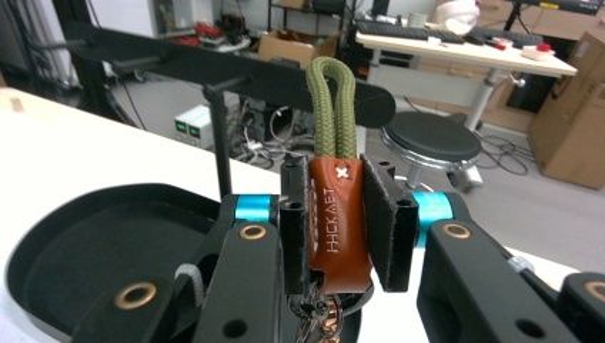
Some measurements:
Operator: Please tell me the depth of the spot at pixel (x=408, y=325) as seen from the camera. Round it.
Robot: Approximately 27 cm.
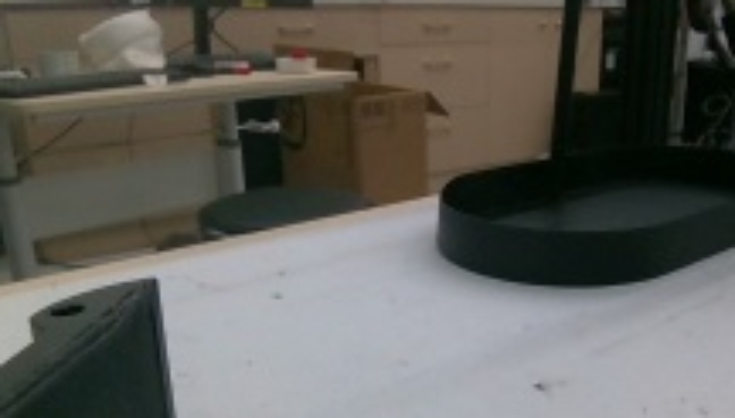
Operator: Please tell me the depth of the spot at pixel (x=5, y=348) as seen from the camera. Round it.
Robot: Approximately 33 cm.
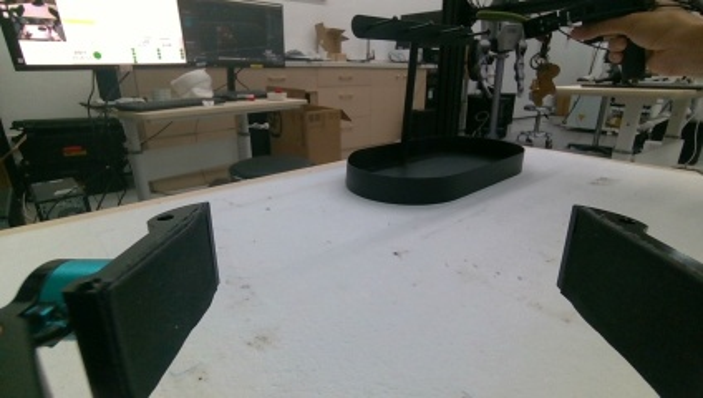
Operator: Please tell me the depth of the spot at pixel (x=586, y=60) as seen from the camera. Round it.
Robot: Approximately 389 cm.
